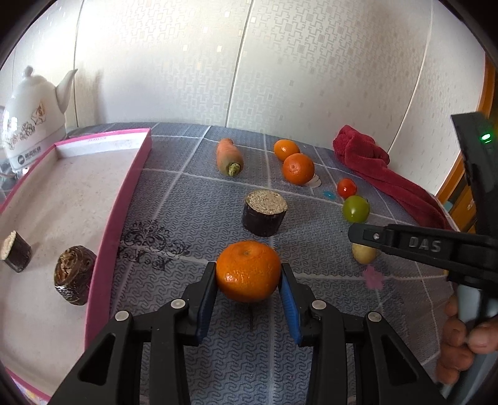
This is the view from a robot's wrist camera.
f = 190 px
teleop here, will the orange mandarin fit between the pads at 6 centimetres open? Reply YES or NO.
YES
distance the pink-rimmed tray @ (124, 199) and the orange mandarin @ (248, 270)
12.0 centimetres
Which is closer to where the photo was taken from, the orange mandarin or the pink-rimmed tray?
the orange mandarin
